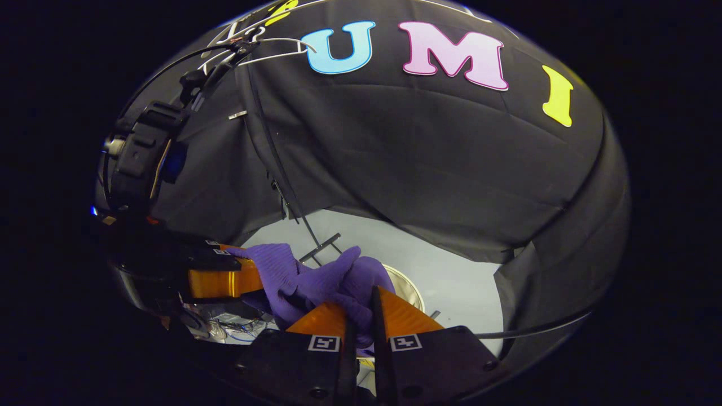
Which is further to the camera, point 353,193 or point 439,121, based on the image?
point 353,193

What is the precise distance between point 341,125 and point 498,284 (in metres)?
1.285

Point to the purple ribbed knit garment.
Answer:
(316, 279)

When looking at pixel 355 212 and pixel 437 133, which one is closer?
pixel 437 133

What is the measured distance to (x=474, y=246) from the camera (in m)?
0.860

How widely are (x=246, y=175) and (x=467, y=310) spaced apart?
5.032ft

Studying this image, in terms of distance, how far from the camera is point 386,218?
104.4 centimetres

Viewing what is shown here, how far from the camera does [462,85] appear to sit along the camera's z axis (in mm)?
359

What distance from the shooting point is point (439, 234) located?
907 millimetres

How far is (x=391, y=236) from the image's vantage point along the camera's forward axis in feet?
3.303

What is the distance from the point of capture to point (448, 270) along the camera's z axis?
2.826 feet

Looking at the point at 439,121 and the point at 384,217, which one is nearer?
the point at 439,121

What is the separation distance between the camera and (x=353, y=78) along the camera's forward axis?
48.6cm

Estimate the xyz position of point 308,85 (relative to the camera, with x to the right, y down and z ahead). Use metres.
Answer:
(-0.225, -0.576, 0.556)

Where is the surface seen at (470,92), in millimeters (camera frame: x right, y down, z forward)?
(328, -401, 363)

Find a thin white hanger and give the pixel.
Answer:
(271, 48)

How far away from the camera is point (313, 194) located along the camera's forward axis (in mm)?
1045

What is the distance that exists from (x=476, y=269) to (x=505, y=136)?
2.742 feet

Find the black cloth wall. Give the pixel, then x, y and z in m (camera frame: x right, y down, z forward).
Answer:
[428,152], at (0.244, -0.231, 0.604)

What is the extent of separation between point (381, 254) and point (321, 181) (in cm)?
56.4
